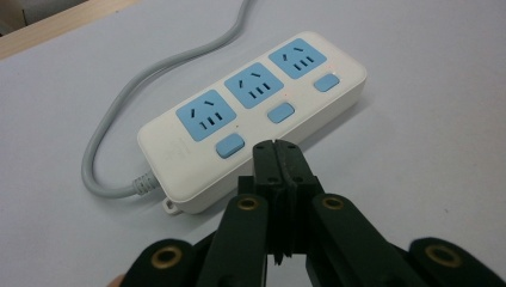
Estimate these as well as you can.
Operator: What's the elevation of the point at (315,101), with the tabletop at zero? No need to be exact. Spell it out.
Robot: Three centimetres.
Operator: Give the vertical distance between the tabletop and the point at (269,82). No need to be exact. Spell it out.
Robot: Three centimetres.
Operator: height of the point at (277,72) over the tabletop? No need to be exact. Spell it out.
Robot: Three centimetres.
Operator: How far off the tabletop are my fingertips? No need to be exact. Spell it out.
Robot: Seven centimetres.
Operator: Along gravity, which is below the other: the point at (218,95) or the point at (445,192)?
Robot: The point at (445,192).
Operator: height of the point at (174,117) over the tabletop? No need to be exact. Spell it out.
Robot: Three centimetres.
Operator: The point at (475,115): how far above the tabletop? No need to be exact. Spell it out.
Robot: Zero centimetres.
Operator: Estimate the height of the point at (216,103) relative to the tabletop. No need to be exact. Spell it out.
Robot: Three centimetres.
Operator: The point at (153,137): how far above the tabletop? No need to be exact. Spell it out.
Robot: Three centimetres.
